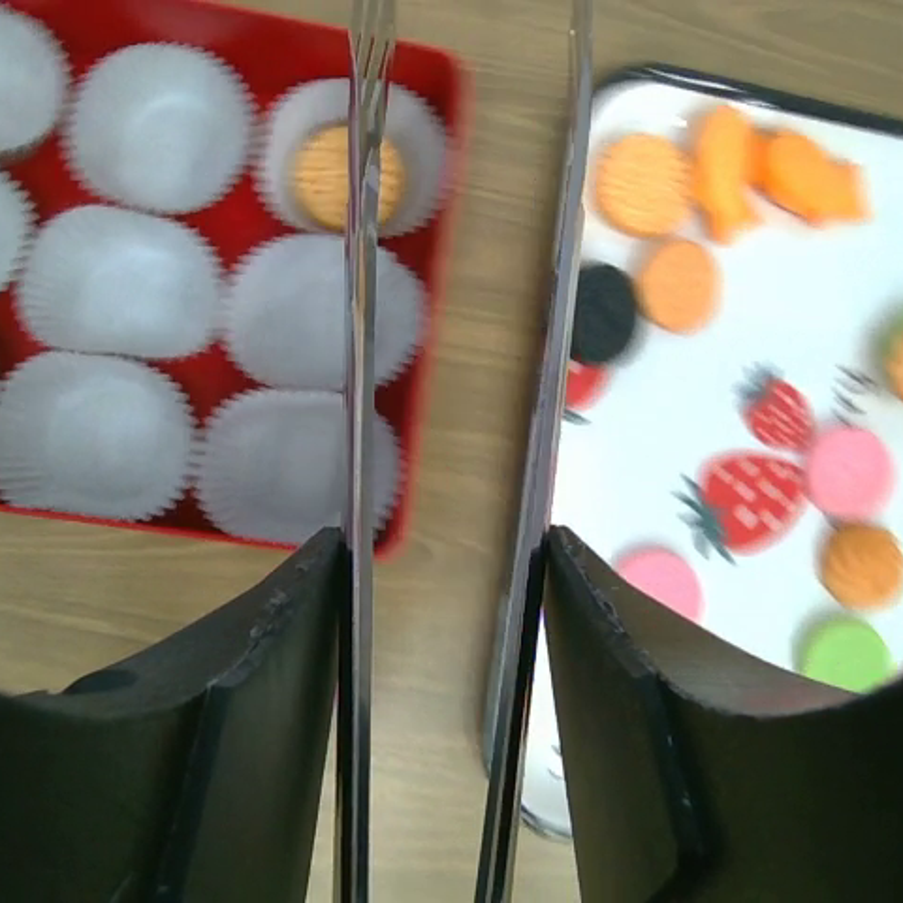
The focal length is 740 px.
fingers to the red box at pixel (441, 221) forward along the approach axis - 19.3 cm
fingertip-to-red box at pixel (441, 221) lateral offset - 0.2 cm to the left
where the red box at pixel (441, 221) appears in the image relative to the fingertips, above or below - above
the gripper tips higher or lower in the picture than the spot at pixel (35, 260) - lower
